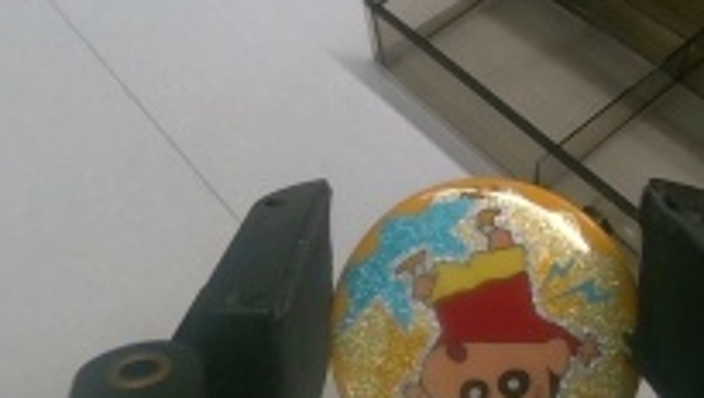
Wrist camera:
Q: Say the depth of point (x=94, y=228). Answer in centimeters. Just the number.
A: 23.5
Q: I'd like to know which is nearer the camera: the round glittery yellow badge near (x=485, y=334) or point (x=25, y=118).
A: round glittery yellow badge near (x=485, y=334)
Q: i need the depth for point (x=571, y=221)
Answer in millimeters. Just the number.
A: 88
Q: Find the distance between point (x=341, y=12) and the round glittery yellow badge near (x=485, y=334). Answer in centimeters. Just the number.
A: 21.0
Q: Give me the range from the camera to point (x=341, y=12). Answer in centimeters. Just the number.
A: 27.6
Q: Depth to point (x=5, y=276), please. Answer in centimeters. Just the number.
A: 22.9
